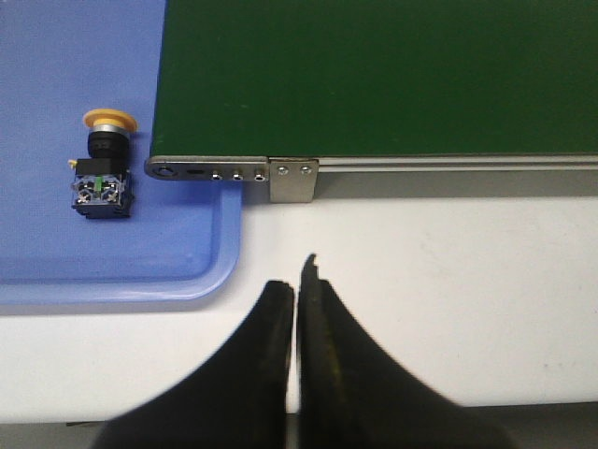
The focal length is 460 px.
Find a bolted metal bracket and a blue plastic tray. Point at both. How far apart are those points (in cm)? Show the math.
Bolted metal bracket: at (293, 175), depth ≈ 31.8 cm
Blue plastic tray: at (76, 56), depth ≈ 40.3 cm
Difference in the image plane ≈ 22.0 cm
Depth difference = 40.3 - 31.8 = 8.5 cm
Straight-line distance = √(difference in the image plane² + depth difference²) = √(22.0² + 8.5²) = 23.6 cm
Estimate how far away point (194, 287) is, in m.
0.307
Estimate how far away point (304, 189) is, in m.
0.339
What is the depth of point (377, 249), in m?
0.352
